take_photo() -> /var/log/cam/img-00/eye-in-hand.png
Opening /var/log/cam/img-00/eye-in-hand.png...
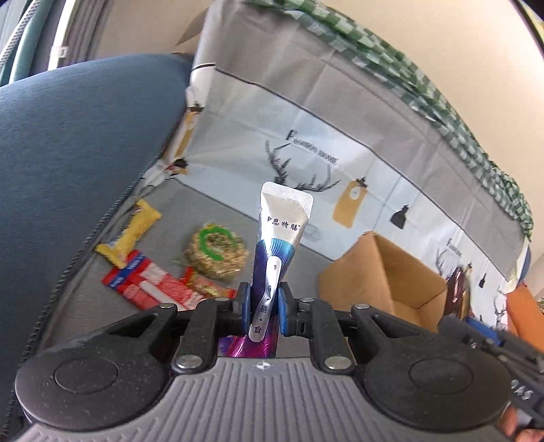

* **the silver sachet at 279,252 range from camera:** 138mm
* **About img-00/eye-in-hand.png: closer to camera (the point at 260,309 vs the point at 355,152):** the point at 260,309
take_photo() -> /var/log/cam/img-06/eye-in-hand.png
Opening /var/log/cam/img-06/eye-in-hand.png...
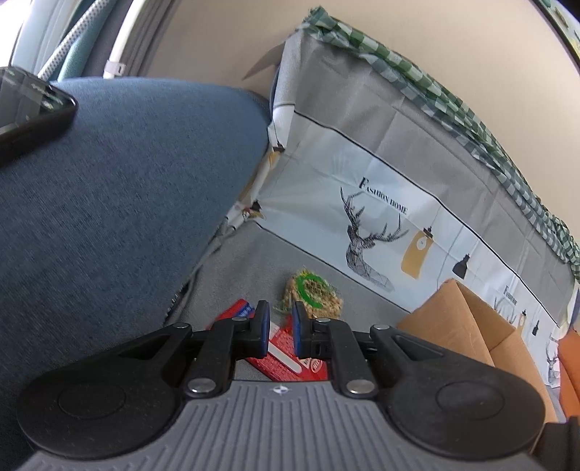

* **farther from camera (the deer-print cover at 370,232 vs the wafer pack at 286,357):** the deer-print cover
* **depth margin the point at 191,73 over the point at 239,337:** 552mm
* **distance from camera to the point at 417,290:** 567mm
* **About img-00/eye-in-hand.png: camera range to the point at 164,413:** 40mm
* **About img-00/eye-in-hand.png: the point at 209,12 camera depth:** 357mm
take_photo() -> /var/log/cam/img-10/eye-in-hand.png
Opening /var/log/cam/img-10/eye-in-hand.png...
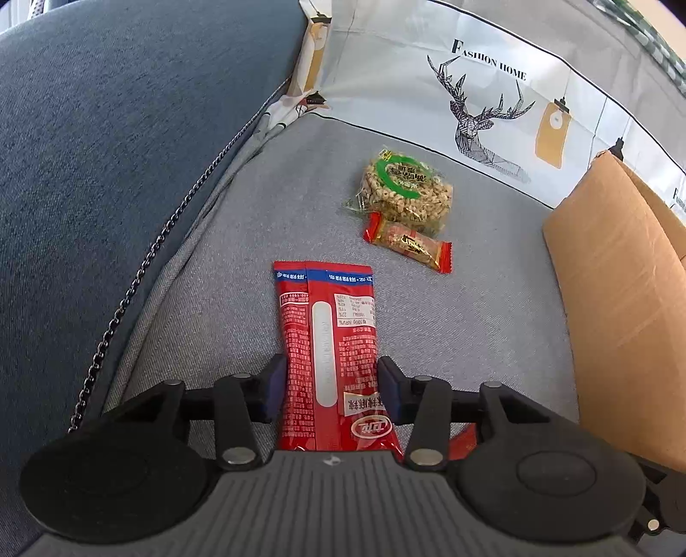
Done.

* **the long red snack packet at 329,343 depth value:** 160mm
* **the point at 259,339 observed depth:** 173mm
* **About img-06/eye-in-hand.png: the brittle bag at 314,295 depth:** 332mm
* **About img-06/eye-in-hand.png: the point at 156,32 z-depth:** 543mm
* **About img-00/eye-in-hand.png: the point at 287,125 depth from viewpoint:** 517mm
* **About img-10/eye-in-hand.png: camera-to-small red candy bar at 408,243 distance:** 229mm
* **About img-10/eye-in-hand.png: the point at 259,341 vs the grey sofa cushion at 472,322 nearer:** the point at 259,341
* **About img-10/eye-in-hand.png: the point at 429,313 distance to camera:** 210mm
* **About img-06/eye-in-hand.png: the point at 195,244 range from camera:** 165mm
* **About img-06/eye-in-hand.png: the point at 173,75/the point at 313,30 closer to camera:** the point at 313,30
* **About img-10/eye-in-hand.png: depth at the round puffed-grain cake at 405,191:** 246mm
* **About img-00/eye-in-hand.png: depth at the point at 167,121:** 346mm
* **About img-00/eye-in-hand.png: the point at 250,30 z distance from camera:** 411mm
